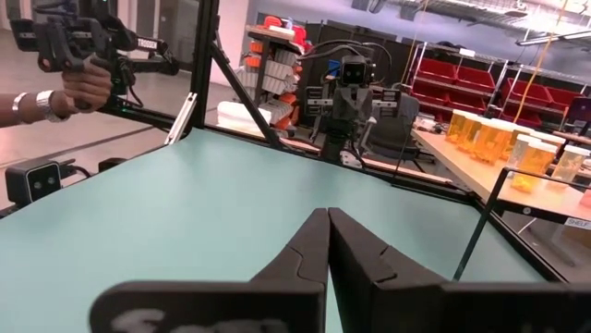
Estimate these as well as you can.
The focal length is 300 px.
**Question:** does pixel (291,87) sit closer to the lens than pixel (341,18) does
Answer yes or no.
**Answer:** Yes.

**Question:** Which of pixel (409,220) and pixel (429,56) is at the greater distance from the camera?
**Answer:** Pixel (429,56).

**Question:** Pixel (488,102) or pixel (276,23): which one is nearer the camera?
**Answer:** Pixel (276,23).

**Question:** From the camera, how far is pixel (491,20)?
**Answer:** About 4.09 metres.

